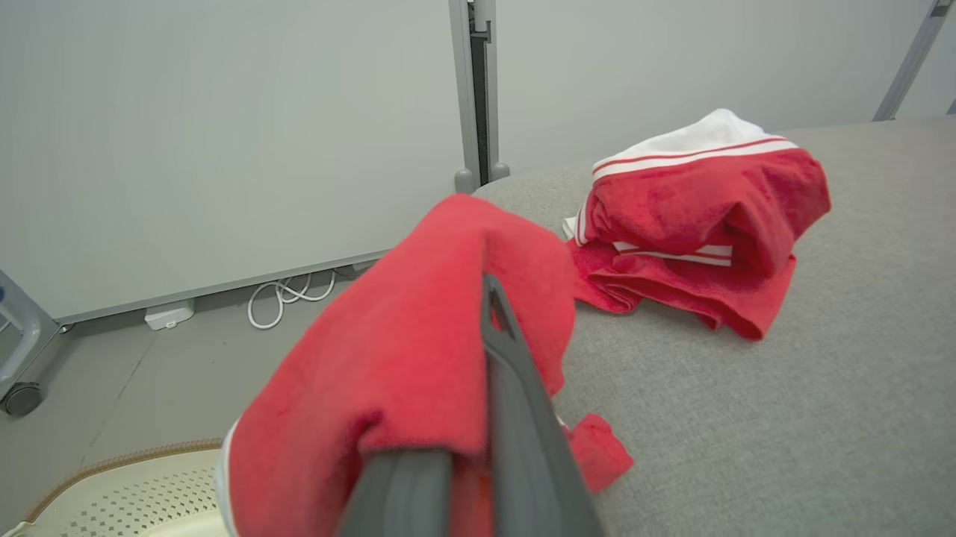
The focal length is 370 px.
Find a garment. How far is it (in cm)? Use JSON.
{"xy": [695, 231], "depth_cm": 21.6}
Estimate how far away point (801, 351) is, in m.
0.22
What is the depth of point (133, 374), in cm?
71.2
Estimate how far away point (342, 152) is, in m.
0.69
